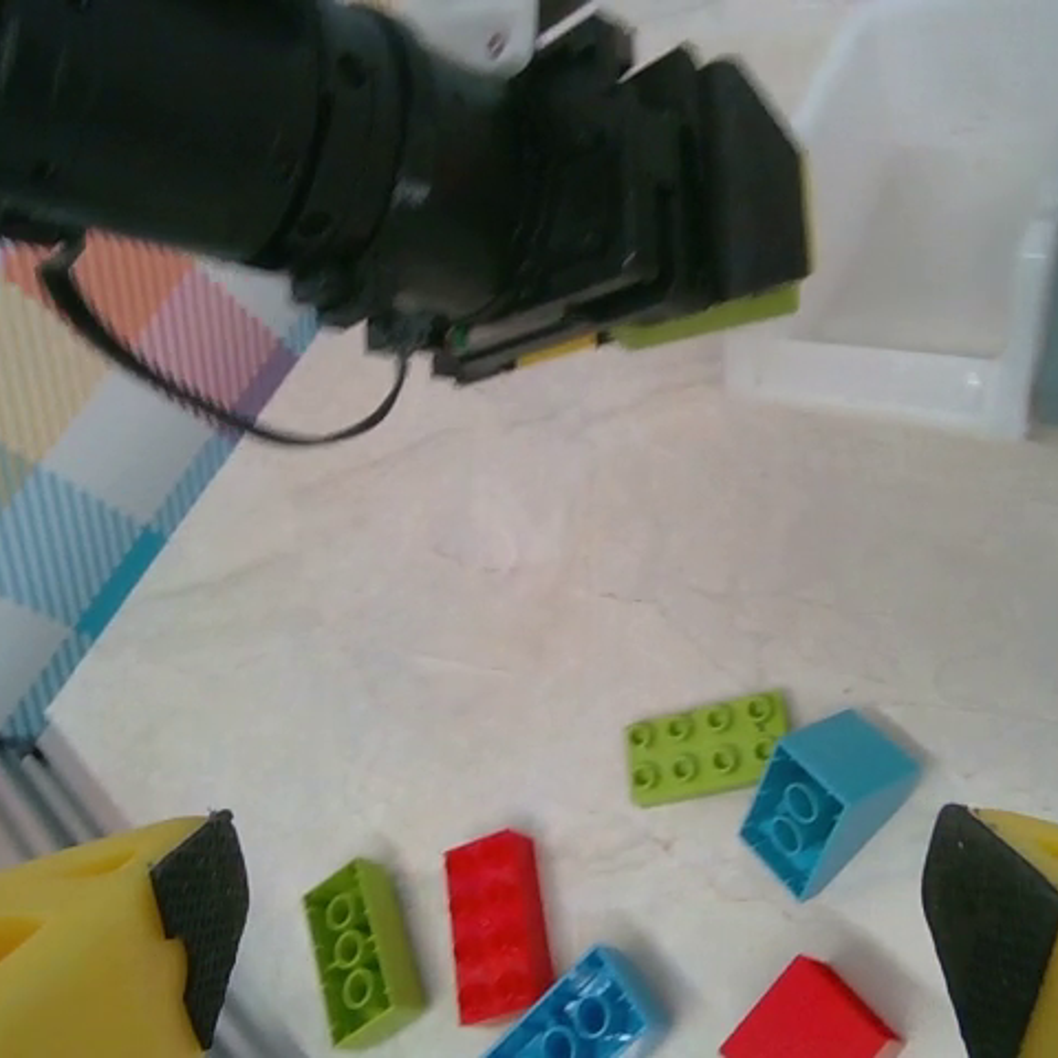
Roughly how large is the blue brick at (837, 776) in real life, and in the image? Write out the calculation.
True span: about 6.2 cm
Opposite edges: (759, 859), (884, 728)
Span in pixels = sqrt((884 - 759)^2 + (859 - 728)^2) = 181 px
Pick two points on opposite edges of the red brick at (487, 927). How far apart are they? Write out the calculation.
True span: about 3.6 cm
Opposite edges: (451, 931), (546, 921)
Span in pixels = sqrt((546 - 451)^2 + (931 - 921)^2) = 96 px
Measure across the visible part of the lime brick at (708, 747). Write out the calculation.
True span: about 3.3 cm
Opposite edges: (699, 707), (720, 795)
Span in pixels = sqrt((720 - 699)^2 + (795 - 707)^2) = 90 px
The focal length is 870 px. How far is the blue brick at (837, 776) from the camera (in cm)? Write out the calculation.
Depth = focal length * true span / span in pixels = 870 * 6.2 / 181 = 29.8 cm
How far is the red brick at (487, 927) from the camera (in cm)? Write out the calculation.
Depth = focal length * true span / span in pixels = 870 * 3.6 / 96 = 32.6 cm
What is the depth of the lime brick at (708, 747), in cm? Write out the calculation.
Depth = focal length * true span / span in pixels = 870 * 3.3 / 90 = 31.9 cm
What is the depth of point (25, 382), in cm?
55.2
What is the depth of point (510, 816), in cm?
36.1
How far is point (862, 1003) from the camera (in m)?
0.259
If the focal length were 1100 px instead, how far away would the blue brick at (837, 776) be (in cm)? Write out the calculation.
Depth = focal length * true span / span in pixels = 1100 * 6.2 / 181 = 37.7 cm
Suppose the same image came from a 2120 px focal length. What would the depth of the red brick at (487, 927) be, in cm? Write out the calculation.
Depth = focal length * true span / span in pixels = 2120 * 3.6 / 96 = 79.5 cm
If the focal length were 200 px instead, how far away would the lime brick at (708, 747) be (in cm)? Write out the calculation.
Depth = focal length * true span / span in pixels = 200 * 3.3 / 90 = 7.3 cm
